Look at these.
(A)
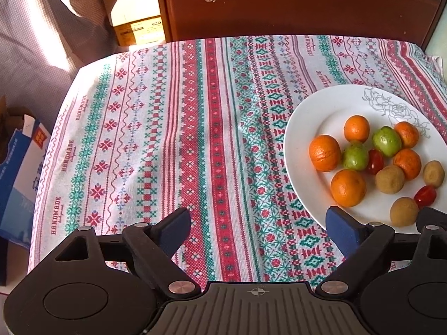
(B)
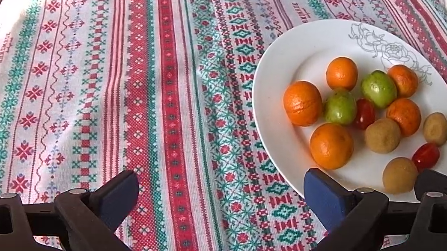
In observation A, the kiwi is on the right.
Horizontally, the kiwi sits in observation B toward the right.
